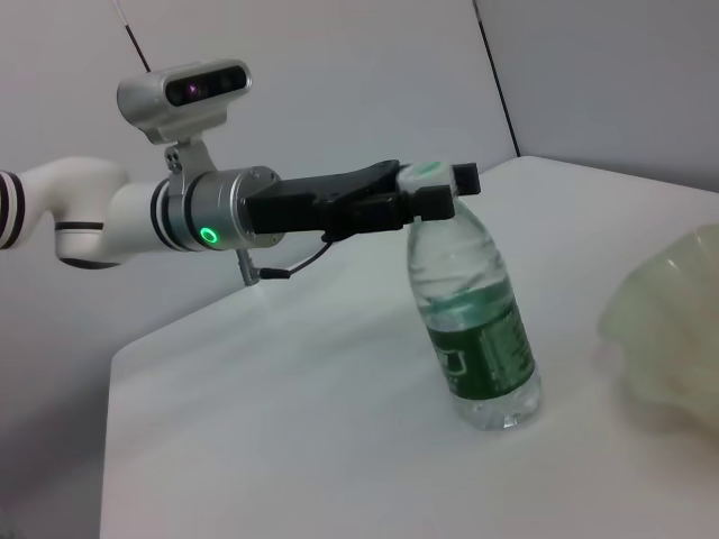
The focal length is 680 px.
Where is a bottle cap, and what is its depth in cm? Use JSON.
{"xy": [420, 174], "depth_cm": 38.9}
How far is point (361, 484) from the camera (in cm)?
45.0
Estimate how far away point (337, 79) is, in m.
0.835
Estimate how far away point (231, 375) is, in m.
0.661
